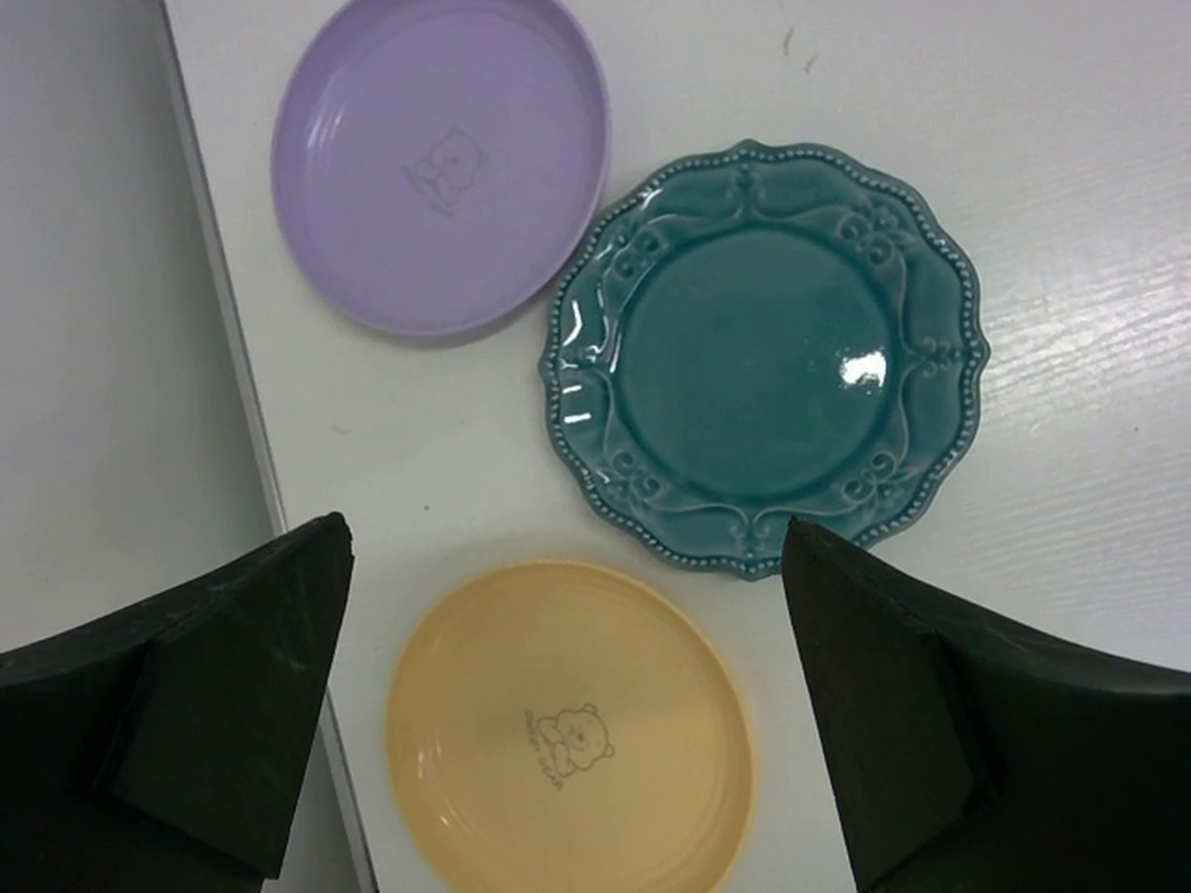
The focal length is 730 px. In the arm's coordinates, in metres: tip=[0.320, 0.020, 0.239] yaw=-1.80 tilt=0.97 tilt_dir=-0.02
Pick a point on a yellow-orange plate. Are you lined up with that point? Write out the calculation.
Yellow-orange plate: at (566, 726)
Where the gripper would land if it went straight down: (712, 515)
Offset right in the image ≈ -0.082 m
Offset up in the image ≈ -0.112 m
Image right, in the arm's axes = (cos(yaw), sin(yaw)) = (cos(-1.80), sin(-1.80)) = (-0.227, -0.974)
Image up, in the arm's axes = (-sin(yaw), cos(yaw)) = (0.974, -0.227)
Move = offset right × image right + offset up × image up = -0.082 × (-0.227, -0.974) + (-0.112) × (0.974, -0.227) = (-0.090, 0.105) m
Goal = tip + move = (0.320, 0.020) + (-0.090, 0.105) = (0.230, 0.125) m
Length of the move = √((-0.090)² + 0.105²) = 0.138 m
Lined up (within 0.02 m)? 0.138 ≥ 0.02, so no
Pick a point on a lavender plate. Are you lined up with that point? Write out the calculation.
Lavender plate: at (441, 164)
Where the gripper would land if it went straight down: (712, 515)
Offset right in the image ≈ -0.146 m
Offset up in the image ≈ 0.194 m
Image right, in the arm's axes = (cos(yaw), sin(yaw)) = (cos(-1.80), sin(-1.80)) = (-0.227, -0.974)
Image up, in the arm's axes = (-sin(yaw), cos(yaw)) = (0.974, -0.227)
Move = offset right × image right + offset up × image up = -0.146 × (-0.227, -0.974) + 0.194 × (0.974, -0.227) = (0.222, 0.098) m
Goal = tip + move = (0.320, 0.020) + (0.222, 0.098) = (0.542, 0.118) m
Length of the move = √(0.222² + 0.098²) = 0.243 m
Lined up (within 0.02 m)? 0.243 ≥ 0.02, so no
